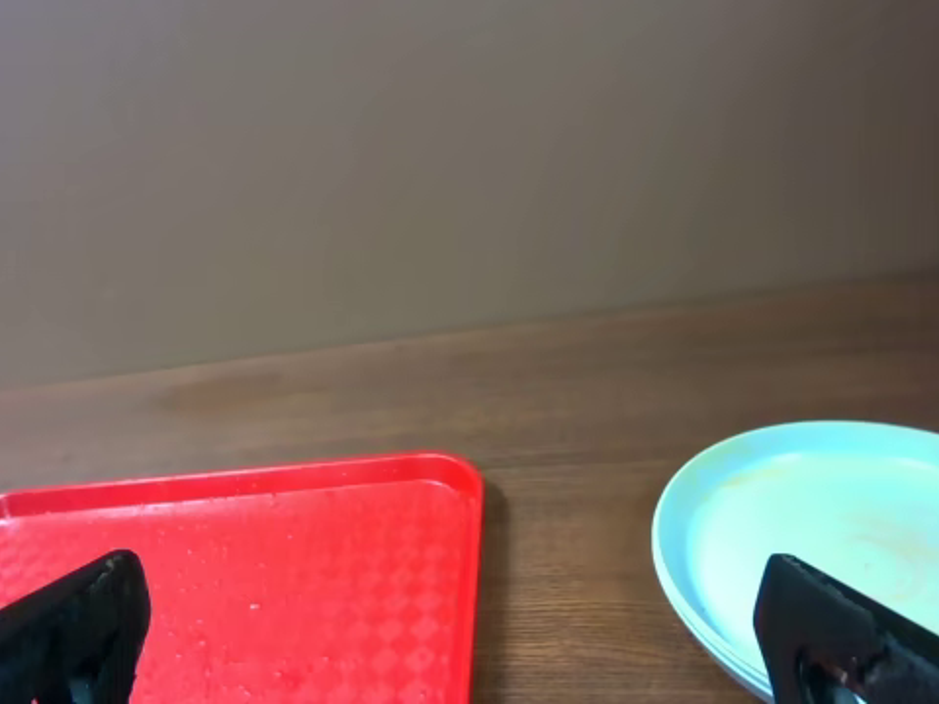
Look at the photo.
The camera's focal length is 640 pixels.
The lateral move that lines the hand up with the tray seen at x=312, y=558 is three inches to the left.
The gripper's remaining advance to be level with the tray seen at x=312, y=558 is eight inches.
